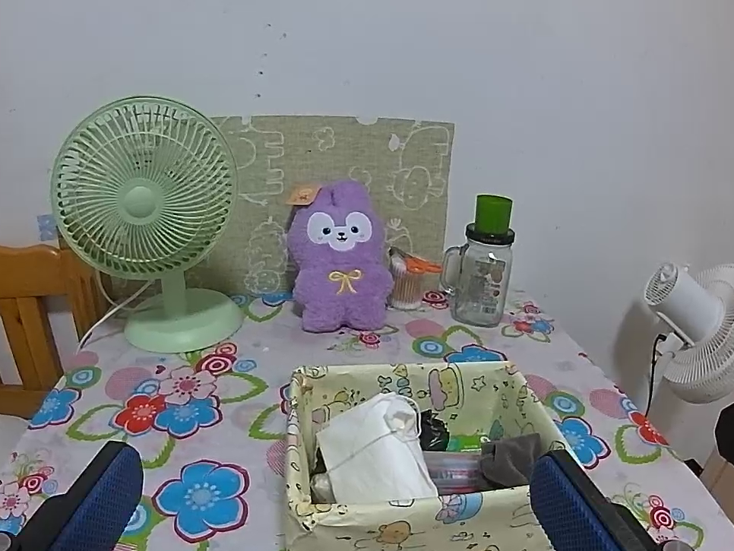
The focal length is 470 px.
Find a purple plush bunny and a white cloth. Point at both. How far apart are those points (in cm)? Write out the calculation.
Purple plush bunny: pixel (339, 261), depth: about 62.2 cm
White cloth: pixel (379, 454), depth: about 28.6 cm
Difference across the image: about 16.0 cm
Depth difference = 62.2 - 28.6 = 33.6 cm
Distance = sqrt(difference across the image^2 + depth difference^2) = sqrt(16.0^2 + 33.6^2) = 37.2 cm
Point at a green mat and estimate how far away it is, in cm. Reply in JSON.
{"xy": [360, 177], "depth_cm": 69.4}
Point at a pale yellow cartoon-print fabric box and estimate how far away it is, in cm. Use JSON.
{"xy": [406, 546], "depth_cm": 26.0}
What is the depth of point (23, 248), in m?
0.65
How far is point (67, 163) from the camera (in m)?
0.42
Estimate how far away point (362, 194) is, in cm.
67.8
